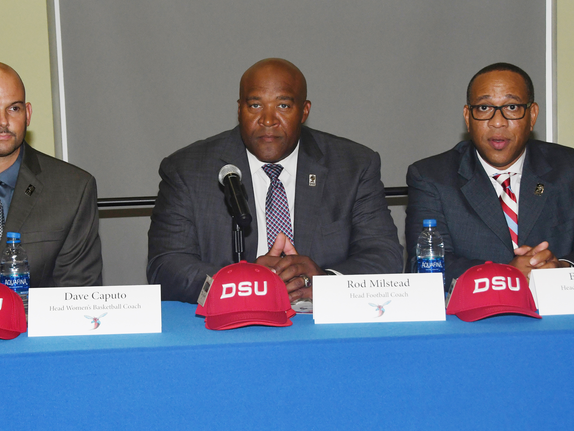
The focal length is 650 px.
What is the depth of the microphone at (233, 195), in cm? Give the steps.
Edges: (227, 164), (243, 226)
Real span parallel to the image plane: about 16.6 cm
Span in the image = sqrt((243 - 227)^2 + (226 - 164)^2) = 64 px
Depth = focal length * real span / span in the image = 650 * 16.6 / 64 = 168.6 cm
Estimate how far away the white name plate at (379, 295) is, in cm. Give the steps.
Edges: (312, 300), (444, 295)
Real span parallel to the image plane: about 32.3 cm
Span in the image = sqrt((444 - 312)^2 + (300 - 295)^2) = 132 px
Depth = focal length * real span / span in the image = 650 * 32.3 / 132 = 159.1 cm
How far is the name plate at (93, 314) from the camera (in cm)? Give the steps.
Edges: (27, 313), (161, 309)
Real span parallel to the image plane: about 32.0 cm
Span in the image = sqrt((161 - 27)^2 + (313 - 309)^2) = 134 px
Depth = focal length * real span / span in the image = 650 * 32.0 / 134 = 155.2 cm
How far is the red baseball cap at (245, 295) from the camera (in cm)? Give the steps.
Edges: (195, 311), (295, 311)
Real span parallel to the image plane: about 24.0 cm
Span in the image = 295 - 195 = 100 px
Depth = focal length * real span / span in the image = 650 * 24.0 / 100 = 156.0 cm
